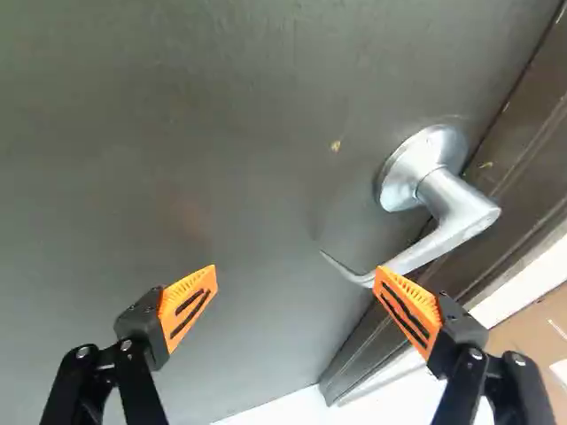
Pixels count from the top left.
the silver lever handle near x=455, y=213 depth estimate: 14.6 cm
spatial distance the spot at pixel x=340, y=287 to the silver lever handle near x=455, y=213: 20.1 cm
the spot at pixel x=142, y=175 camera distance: 12.6 cm
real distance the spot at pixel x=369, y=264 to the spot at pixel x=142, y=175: 27.5 cm
